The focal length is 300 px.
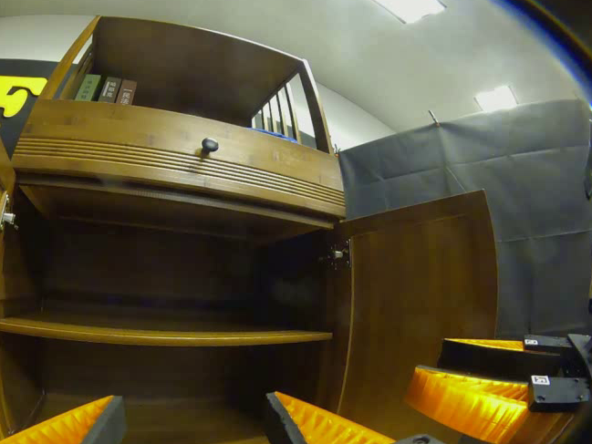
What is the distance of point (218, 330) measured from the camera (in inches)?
18.10

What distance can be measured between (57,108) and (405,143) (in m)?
1.444

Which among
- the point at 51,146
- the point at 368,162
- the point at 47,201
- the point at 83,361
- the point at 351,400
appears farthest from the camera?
the point at 368,162

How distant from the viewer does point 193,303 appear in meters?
0.656

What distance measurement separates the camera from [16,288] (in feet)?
0.887

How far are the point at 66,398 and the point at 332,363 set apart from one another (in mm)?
622

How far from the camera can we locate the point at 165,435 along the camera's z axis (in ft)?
1.300

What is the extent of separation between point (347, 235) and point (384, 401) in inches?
12.62

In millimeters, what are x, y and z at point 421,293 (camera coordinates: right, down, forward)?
(189, 103, 385)

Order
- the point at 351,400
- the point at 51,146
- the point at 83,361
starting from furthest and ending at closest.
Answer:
the point at 83,361
the point at 351,400
the point at 51,146

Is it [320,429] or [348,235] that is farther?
[348,235]

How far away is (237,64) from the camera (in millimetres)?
760

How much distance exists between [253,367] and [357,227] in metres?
0.491

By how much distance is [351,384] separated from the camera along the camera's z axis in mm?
422

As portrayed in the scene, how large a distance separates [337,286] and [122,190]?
1.306 feet

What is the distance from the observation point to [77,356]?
465 millimetres

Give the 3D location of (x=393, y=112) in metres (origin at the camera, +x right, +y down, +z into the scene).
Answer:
(1.159, -1.334, 2.890)

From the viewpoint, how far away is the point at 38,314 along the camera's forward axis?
0.317 metres

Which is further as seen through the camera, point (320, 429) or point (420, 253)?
point (420, 253)

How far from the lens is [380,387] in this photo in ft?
1.243

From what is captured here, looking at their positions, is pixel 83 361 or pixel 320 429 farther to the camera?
pixel 83 361

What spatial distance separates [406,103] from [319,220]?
2.870 m

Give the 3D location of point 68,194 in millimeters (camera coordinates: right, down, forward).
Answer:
(-318, -57, 326)
